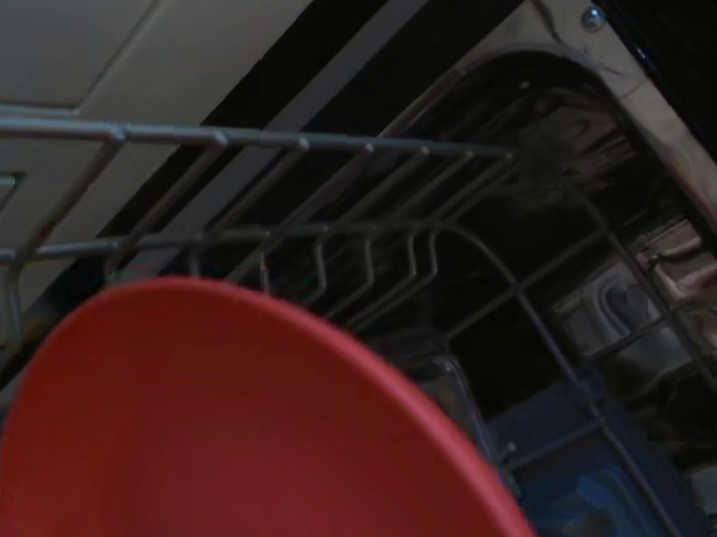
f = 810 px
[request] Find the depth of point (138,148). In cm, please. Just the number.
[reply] 36.1
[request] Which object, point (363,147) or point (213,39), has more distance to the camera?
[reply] point (213,39)
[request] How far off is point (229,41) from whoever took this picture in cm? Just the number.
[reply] 32.1
